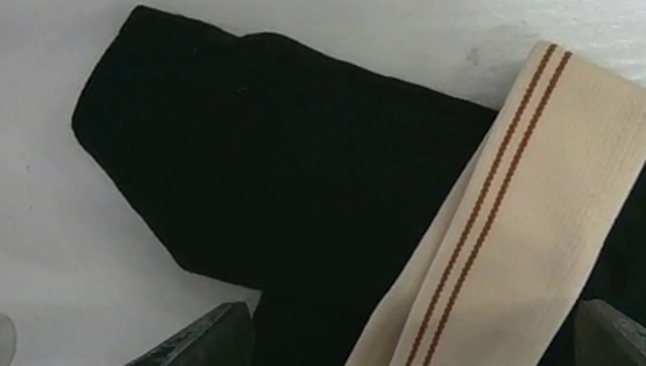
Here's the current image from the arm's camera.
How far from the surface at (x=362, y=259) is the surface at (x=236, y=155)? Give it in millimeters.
~42 mm
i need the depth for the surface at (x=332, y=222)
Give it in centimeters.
~18.3 cm
